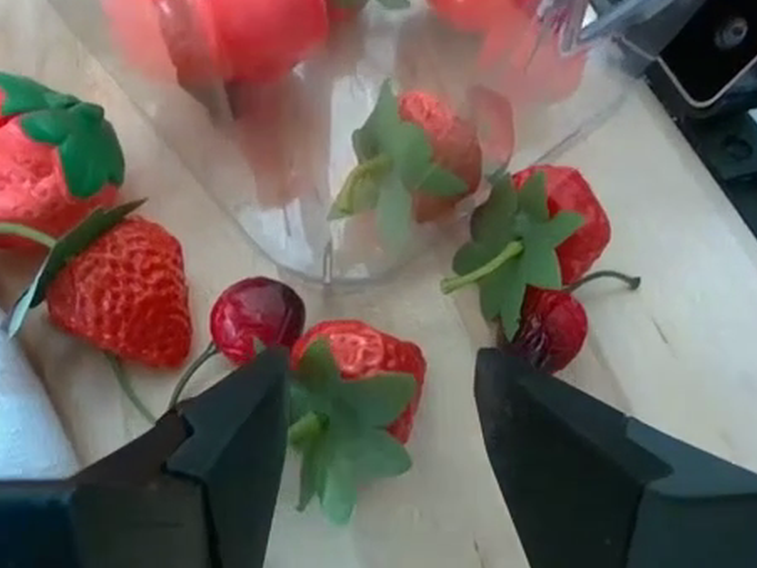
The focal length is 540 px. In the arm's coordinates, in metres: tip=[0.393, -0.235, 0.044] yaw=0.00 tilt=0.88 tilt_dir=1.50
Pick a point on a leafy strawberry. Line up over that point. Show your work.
Leafy strawberry: at (360, 371)
Where the gripper would land: (383, 373)
Error right in the picture ≈ -0.005 m
Error up in the picture ≈ 0.000 m
Picture right, in the arm's axes = (cos(yaw), sin(yaw)) = (cos(0.00), sin(0.00)) = (1.000, 0.000)
Picture up, in the arm's axes = (-sin(yaw), cos(yaw)) = (0.000, 1.000)
Move = error right × picture right + error up × picture up = -0.005 × (1.000, 0.000) + 0.000 × (0.000, 1.000) = (-0.005, 0.000) m
Target = tip + move = (0.393, -0.235) + (-0.005, 0.000) = (0.388, -0.235) m
Distance to move = √((-0.005)² + 0.000²) = 0.005 m
Already lined up (within 0.02 m)? 0.005 < 0.02, so yes
